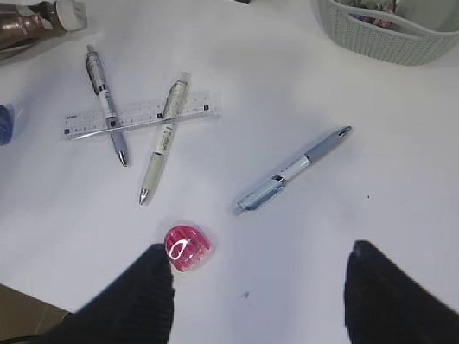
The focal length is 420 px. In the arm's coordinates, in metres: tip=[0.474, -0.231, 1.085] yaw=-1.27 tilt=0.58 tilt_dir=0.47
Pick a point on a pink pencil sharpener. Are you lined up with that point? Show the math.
Pink pencil sharpener: pixel (188, 248)
Where the gripper would land: (283, 234)
Offset right in the image ~ -0.092 m
Offset up in the image ~ -0.012 m
Image right, in the arm's axes = (cos(yaw), sin(yaw)) = (cos(-1.27), sin(-1.27)) = (0.296, -0.955)
Image up, in the arm's axes = (-sin(yaw), cos(yaw)) = (0.955, 0.296)
Move = offset right * image right + offset up * image up = -0.092 * (0.296, -0.955) + (-0.012) * (0.955, 0.296) = (-0.039, 0.084) m
Target = tip + move = (0.474, -0.231) + (-0.039, 0.084) = (0.435, -0.147) m
Length of the move = sqrt((-0.039)**2 + 0.084**2) = 0.093 m
Lined up (within 0.02 m)? 0.093 >= 0.02, so no
